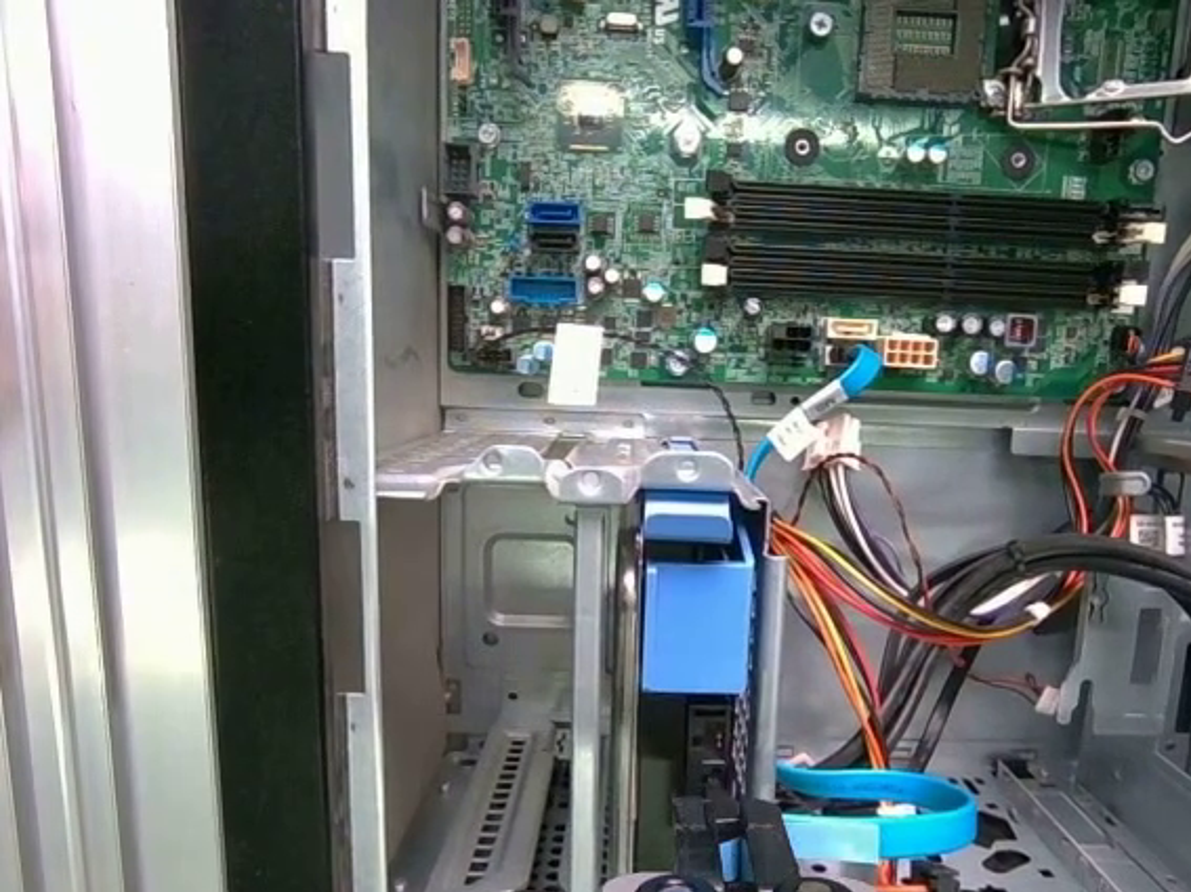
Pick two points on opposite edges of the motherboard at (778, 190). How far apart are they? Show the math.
True size ≈ 24.2 cm
Endpoints: (439, 180), (1153, 203)
Size in the image = √((1153 - 439)² + (203 - 180)²) = 714 px
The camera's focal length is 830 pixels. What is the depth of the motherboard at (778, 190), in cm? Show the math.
Distance from the camera = focal length · true size / size in the image = 830 · 24.2 / 714 = 28.1 cm
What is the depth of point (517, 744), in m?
0.31
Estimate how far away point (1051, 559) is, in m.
0.26
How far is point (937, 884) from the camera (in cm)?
25.3
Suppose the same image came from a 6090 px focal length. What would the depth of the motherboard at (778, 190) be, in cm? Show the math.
Distance from the camera = focal length · true size / size in the image = 6090 · 24.2 / 714 = 206.4 cm
